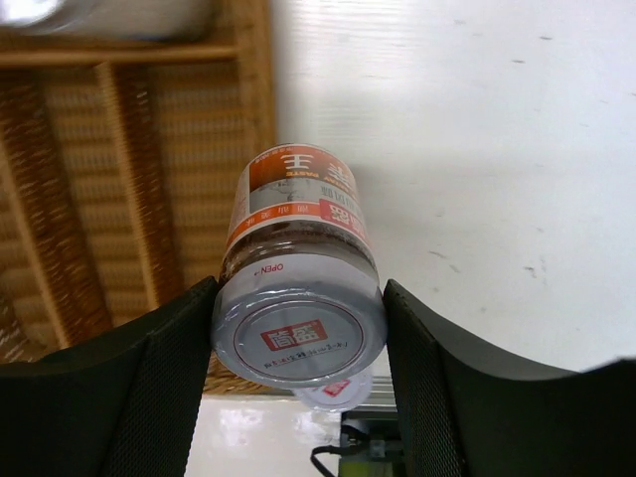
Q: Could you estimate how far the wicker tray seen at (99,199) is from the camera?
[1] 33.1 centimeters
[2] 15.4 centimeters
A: 1
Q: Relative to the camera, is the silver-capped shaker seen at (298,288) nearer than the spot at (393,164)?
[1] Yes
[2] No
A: 1
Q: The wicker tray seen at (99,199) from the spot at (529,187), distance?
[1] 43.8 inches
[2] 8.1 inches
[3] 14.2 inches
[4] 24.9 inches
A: 3
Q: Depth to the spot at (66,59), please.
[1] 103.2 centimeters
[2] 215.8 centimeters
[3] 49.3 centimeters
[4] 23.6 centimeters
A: 4
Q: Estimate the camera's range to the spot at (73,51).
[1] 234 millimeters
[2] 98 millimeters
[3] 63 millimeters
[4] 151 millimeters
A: 1
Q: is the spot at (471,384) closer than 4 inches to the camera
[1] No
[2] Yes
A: 2
